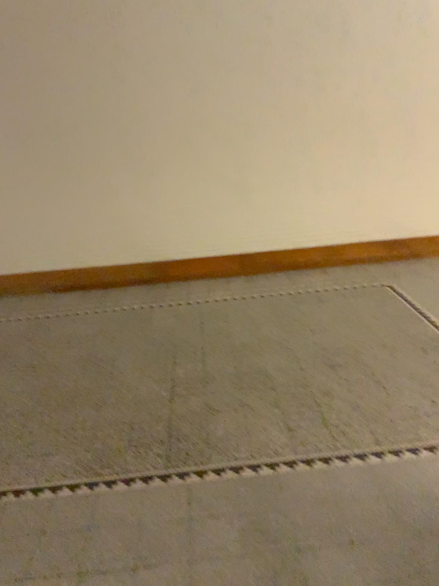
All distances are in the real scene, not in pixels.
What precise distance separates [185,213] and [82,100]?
4.30ft

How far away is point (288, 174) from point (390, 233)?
1184mm

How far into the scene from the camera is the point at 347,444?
233 centimetres

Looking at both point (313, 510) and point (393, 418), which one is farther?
point (393, 418)

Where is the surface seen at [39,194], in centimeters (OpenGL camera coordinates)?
(-164, 84, -444)

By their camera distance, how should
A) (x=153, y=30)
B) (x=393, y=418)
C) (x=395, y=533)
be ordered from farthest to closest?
(x=153, y=30), (x=393, y=418), (x=395, y=533)

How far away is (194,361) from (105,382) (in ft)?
1.96

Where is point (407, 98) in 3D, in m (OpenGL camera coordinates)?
(1.67, 1.66, -4.30)

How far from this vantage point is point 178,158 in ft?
14.4

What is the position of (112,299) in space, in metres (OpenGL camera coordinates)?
(-0.99, -0.12, -4.52)

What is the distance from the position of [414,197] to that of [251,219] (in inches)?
61.2

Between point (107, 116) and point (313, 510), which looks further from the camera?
point (107, 116)

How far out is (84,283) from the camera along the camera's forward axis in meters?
4.74

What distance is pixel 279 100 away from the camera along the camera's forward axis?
4262mm

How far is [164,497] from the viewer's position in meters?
2.10

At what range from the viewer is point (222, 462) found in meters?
2.28

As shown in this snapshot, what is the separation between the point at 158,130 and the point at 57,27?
1.13 metres

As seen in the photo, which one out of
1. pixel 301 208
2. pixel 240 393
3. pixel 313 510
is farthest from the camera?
pixel 301 208

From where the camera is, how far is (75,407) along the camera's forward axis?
2826 millimetres

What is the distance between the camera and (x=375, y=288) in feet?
14.0

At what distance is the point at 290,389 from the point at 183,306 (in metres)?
1.61

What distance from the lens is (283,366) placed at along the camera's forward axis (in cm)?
311

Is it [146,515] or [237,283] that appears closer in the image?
[146,515]
